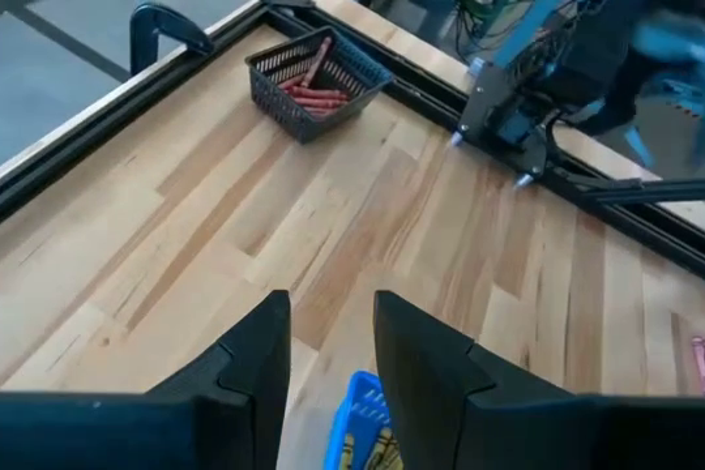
Query: please estimate depth for the blue basket at pixel (363,418)
Result: 32.9 centimeters
Query: How far is the blue basket at pixel (363,418) displaced sideways from the gripper fingers?
Result: 4.1 centimeters to the right
Query: Is moving up or moving down in the wrist cam view what aims the gripper at the blue basket at pixel (363,418)?
Result: Down
